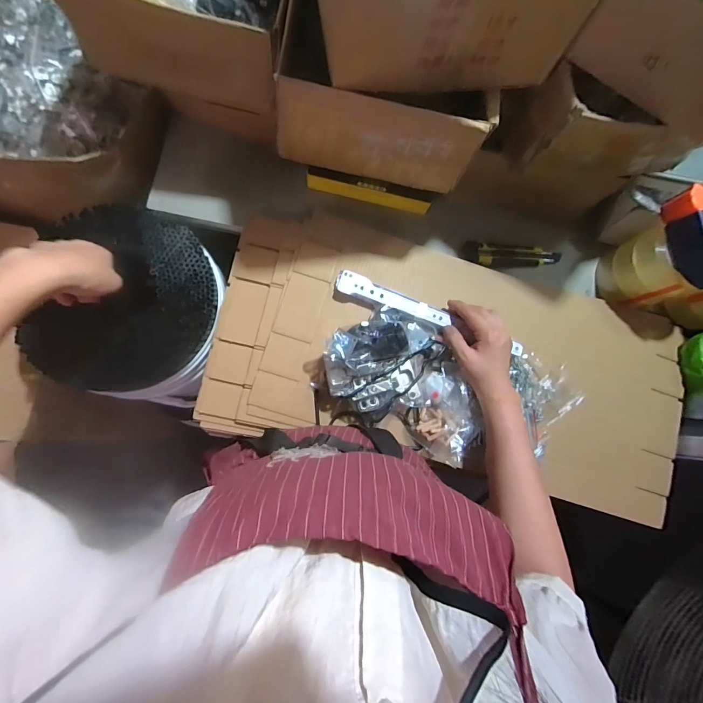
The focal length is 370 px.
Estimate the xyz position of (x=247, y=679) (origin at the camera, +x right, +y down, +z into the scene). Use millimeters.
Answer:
(-50, 156, 178)

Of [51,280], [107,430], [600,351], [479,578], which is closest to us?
[479,578]

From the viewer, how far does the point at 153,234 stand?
0.593 meters

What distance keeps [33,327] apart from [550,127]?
0.761m

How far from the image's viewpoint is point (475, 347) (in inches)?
20.72

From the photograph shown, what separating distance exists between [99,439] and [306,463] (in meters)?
0.756

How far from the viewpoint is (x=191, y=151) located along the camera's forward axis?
610mm

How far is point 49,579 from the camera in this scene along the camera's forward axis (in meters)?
0.222

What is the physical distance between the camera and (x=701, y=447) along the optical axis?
0.640 m

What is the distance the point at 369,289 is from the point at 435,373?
0.524 feet

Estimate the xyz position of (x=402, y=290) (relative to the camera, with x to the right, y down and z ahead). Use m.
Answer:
(0.082, -0.099, 0.605)

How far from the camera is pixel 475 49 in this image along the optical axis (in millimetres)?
373

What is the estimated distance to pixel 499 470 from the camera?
0.501m

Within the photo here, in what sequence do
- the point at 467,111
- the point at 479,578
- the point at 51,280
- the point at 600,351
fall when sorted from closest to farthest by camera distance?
the point at 479,578
the point at 51,280
the point at 467,111
the point at 600,351

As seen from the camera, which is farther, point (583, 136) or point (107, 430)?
point (107, 430)

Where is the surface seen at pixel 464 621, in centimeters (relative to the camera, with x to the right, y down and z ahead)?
(6.7, 15.8, 22.0)

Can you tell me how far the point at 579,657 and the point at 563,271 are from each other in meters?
0.564

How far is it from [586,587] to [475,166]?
115.3 centimetres

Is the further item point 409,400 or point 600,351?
point 600,351

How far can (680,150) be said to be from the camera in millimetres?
518

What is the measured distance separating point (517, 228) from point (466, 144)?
0.246 metres

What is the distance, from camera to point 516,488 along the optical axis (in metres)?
0.477
